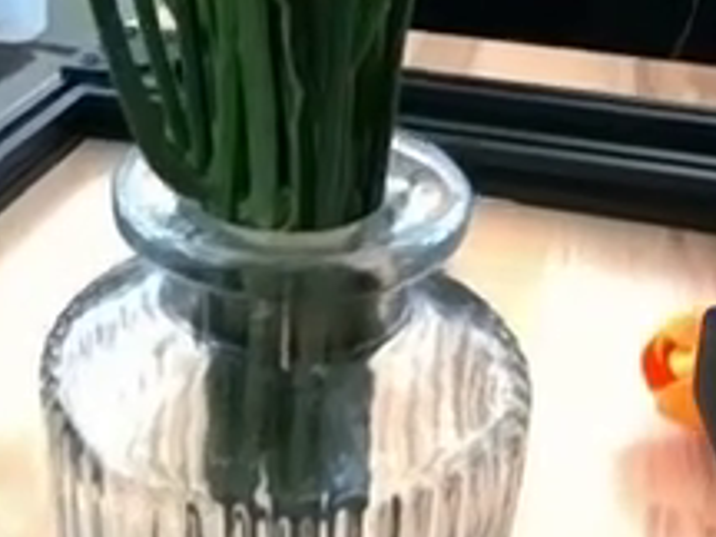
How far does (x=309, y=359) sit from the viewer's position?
10.1cm

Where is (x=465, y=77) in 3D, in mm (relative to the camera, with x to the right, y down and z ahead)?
(44, -81, 455)

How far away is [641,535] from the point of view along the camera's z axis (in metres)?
0.259

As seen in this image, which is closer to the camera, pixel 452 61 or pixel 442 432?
pixel 442 432

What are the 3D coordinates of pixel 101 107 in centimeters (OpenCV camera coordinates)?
(-10.3, -6.4, 41.7)

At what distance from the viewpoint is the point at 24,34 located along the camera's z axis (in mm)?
2914

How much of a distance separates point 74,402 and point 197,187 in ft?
0.085

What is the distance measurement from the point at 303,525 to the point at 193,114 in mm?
40

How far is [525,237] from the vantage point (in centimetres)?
37.8

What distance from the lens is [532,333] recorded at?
0.327 metres

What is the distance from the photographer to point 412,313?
0.107m

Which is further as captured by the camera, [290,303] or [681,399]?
[681,399]

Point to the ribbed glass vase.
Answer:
[283,452]

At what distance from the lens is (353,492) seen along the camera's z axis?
102 millimetres

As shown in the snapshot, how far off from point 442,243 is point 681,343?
0.647 ft

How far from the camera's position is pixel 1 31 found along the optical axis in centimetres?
292.2

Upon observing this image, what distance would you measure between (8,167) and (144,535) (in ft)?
0.961
